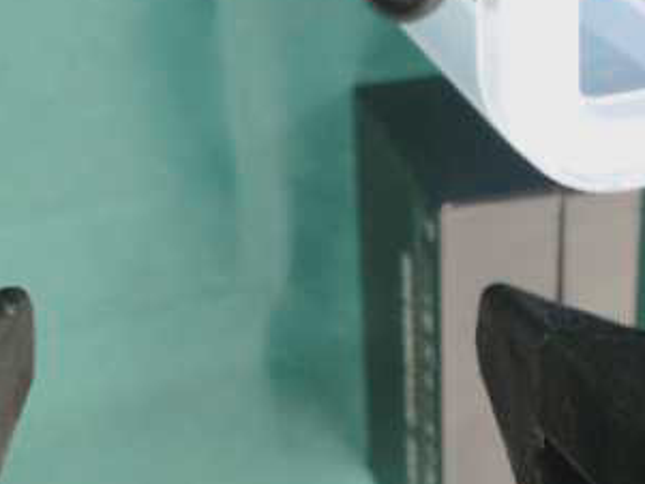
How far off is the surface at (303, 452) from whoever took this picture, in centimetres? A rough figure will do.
46 centimetres
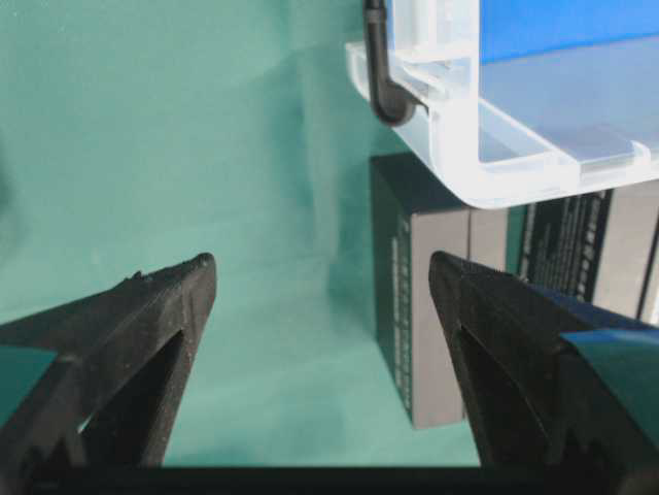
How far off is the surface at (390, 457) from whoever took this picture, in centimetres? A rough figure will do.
52 centimetres
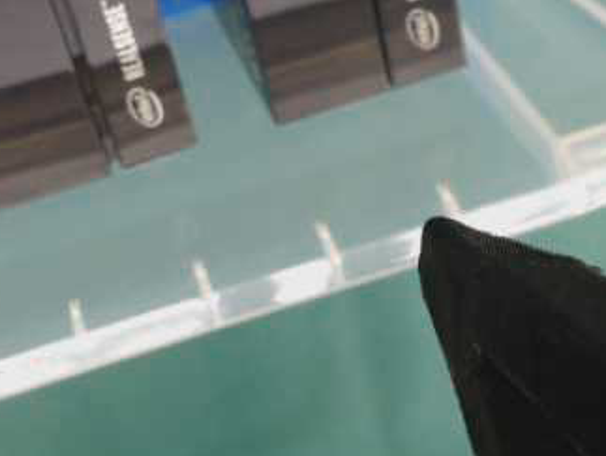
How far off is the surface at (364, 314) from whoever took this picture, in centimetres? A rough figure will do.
50 centimetres
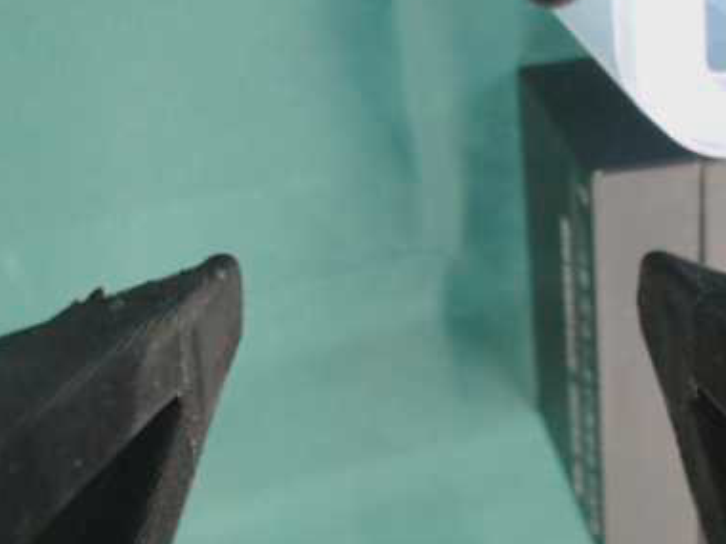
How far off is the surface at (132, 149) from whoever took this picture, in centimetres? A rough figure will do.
39 centimetres
